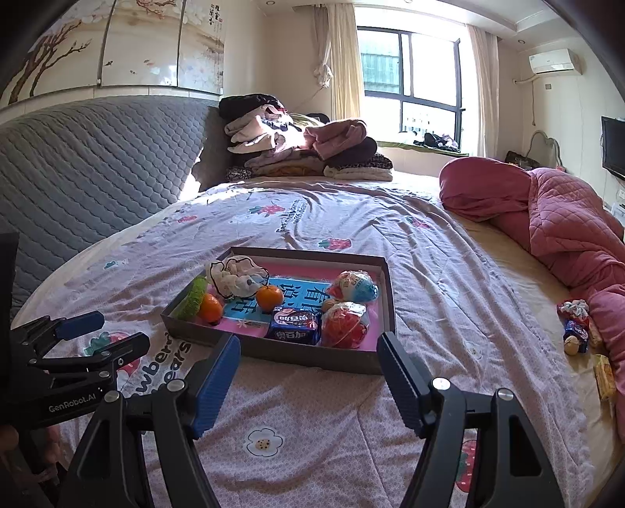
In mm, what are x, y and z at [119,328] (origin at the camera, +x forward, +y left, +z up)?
(286, 304, -88)

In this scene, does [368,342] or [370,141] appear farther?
[370,141]

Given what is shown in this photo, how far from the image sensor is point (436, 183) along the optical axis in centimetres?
124.2

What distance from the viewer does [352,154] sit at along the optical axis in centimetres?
116.9

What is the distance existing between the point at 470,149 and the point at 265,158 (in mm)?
2602

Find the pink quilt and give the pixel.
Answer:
[566,219]

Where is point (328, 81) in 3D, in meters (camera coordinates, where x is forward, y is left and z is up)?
(2.070, -0.210, 2.171)

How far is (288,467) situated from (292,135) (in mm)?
1574

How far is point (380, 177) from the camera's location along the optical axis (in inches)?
47.41

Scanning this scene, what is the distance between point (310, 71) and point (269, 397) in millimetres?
3060

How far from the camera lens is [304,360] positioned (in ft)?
0.82

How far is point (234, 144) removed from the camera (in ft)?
4.26

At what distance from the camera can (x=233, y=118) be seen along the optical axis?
4.209ft

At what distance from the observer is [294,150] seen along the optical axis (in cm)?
127.7

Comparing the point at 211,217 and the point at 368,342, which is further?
the point at 211,217

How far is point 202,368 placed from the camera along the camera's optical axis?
8.5 cm

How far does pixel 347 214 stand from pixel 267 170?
2.809 feet

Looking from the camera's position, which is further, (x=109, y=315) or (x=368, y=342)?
(x=109, y=315)

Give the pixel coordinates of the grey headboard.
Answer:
[90, 168]
